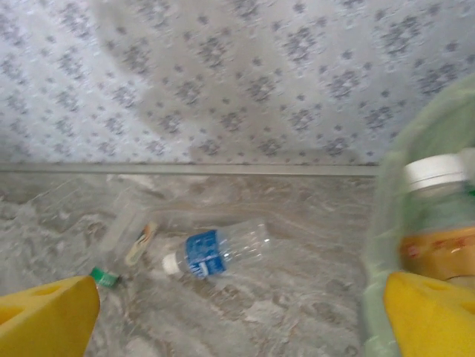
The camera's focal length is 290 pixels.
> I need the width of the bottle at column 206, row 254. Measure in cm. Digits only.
6.1
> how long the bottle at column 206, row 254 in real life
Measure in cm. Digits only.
16.2
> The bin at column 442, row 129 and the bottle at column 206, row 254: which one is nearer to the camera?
bin
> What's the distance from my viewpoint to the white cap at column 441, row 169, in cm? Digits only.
16.9
